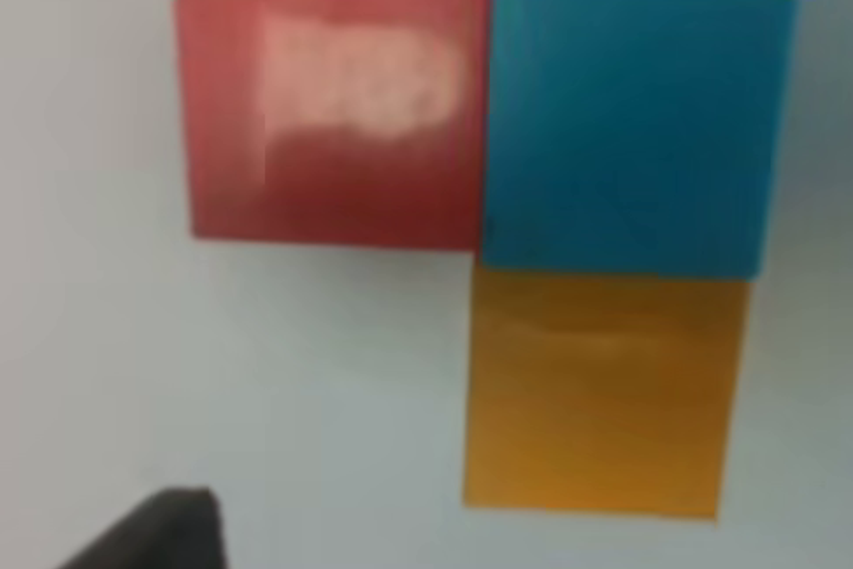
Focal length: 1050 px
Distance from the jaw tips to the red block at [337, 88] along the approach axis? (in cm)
4.0 cm
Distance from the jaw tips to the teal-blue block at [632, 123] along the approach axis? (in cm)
3.7 cm
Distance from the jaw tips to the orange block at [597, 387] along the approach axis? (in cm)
3.8 cm
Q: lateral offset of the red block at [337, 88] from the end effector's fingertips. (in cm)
3.2 cm left
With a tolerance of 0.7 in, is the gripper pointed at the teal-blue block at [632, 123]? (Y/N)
N
